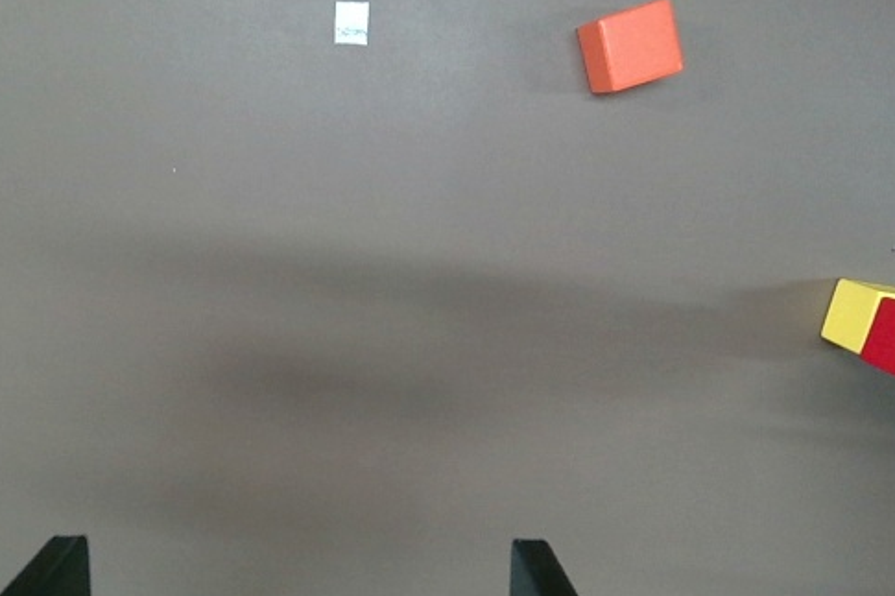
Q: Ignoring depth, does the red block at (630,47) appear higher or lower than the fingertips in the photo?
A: higher
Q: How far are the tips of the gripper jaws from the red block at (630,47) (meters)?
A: 0.432 m
